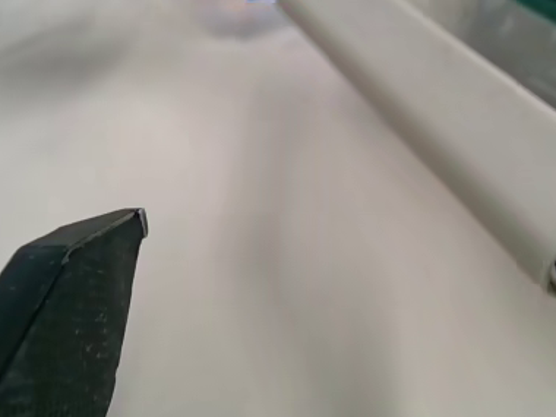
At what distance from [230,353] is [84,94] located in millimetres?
217

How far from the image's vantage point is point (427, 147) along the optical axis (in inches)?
3.97

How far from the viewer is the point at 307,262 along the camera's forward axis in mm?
237

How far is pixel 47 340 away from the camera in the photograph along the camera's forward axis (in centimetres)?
6.7

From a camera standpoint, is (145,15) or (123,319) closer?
(123,319)

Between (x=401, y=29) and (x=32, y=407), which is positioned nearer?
(x=32, y=407)

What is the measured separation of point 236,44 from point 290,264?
215 mm

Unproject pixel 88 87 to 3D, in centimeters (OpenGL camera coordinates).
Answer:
(-11.6, 7.5, -36.2)

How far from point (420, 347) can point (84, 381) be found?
0.150m

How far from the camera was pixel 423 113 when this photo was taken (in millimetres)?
102

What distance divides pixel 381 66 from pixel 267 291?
0.131 meters

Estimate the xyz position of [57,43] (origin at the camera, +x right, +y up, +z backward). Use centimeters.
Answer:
(-15.3, 11.6, -41.0)

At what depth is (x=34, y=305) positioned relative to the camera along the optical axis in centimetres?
6.7

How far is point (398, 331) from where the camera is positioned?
20.9cm

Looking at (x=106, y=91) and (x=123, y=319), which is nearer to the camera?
(x=123, y=319)

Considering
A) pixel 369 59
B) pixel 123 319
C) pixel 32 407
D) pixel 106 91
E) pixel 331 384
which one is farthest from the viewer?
pixel 106 91

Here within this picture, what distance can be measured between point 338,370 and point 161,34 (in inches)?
11.80

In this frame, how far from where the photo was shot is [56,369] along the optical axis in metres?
0.069

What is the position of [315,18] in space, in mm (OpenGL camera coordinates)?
(9, 44, -132)

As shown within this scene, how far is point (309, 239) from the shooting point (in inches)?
9.76

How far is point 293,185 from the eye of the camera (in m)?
0.278

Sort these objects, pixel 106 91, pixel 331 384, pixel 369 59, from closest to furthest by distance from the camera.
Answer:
pixel 369 59, pixel 331 384, pixel 106 91
